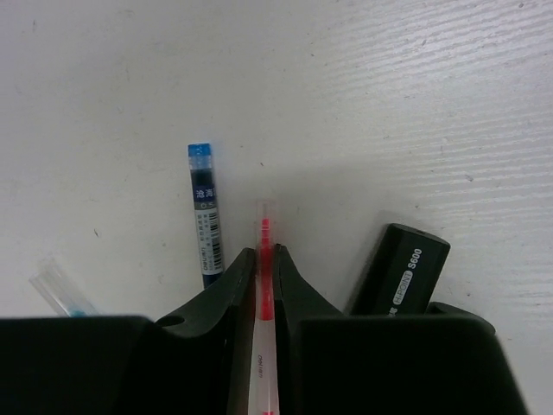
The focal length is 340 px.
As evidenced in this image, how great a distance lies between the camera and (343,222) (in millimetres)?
143

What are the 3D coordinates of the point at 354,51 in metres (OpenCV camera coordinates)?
(0.029, -0.060, 0.129)

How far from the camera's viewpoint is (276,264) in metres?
0.13

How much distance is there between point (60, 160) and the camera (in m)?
0.17

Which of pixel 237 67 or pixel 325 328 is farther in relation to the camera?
pixel 237 67

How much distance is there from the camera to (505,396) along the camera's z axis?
2.8 cm

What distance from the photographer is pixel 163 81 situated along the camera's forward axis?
0.15 m

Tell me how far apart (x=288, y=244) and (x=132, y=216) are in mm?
78

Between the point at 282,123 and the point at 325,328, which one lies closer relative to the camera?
the point at 325,328

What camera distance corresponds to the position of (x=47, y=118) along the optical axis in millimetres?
167

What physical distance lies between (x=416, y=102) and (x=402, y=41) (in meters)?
0.02

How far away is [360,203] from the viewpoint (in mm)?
140

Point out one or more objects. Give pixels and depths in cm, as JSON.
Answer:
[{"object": "dark blue pen", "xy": [204, 217], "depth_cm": 15.2}]

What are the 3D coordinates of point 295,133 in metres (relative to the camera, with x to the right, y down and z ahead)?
(0.007, -0.031, 0.140)

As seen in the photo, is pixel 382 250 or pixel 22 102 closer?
pixel 382 250

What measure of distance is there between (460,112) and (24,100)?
19.9 cm

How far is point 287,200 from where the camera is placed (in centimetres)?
14.7

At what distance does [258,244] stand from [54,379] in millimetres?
124
